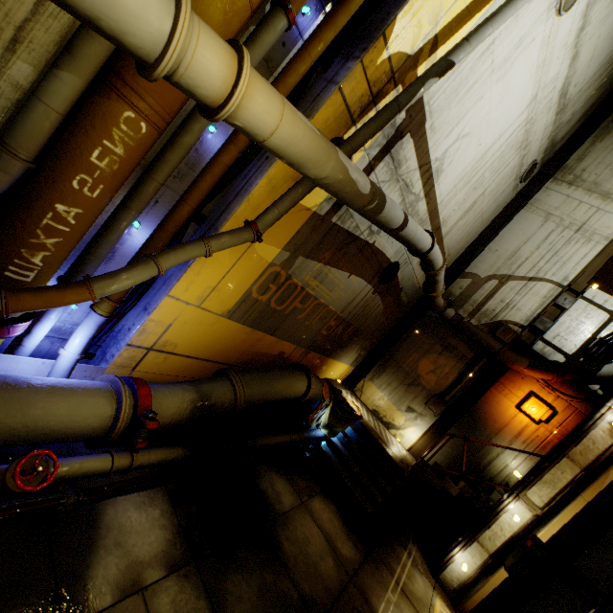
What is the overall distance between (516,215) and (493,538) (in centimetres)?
1074

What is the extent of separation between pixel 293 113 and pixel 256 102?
484mm

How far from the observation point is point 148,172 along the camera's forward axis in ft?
12.1

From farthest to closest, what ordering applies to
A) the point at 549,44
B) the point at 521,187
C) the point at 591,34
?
the point at 521,187 > the point at 591,34 > the point at 549,44

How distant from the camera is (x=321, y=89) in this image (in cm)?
456

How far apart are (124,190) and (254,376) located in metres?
3.85

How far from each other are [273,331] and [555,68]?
32.2 feet

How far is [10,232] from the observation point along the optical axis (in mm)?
3018

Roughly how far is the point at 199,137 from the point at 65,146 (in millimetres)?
1417

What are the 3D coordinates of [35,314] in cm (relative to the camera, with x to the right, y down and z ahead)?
(-332, 10, 377)

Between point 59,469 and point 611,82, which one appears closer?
point 59,469

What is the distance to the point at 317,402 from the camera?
891 centimetres

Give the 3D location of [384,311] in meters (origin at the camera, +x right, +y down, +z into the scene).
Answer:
(2.78, 0.19, 10.91)

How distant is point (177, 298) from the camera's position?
498 centimetres

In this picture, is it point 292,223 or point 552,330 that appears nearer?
point 292,223

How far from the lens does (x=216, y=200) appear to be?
4852 mm

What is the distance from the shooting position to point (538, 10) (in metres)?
6.09

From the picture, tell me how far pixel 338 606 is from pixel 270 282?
561cm

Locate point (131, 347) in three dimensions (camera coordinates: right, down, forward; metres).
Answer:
(-2.86, 0.67, 5.02)

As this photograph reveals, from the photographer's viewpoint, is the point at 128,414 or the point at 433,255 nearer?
the point at 128,414

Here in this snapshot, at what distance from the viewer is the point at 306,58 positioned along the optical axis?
396 cm

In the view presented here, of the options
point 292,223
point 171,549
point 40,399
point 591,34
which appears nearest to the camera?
point 40,399

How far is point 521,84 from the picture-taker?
736cm
